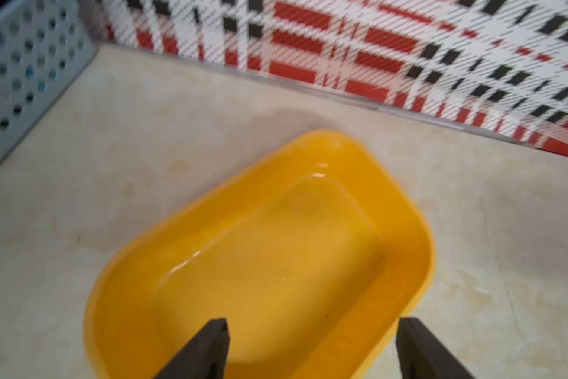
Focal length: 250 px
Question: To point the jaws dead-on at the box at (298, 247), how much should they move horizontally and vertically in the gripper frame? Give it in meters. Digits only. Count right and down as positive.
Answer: (-0.012, 0.077)

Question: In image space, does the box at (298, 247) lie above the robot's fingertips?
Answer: yes

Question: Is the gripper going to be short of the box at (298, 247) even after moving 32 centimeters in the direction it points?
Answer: no

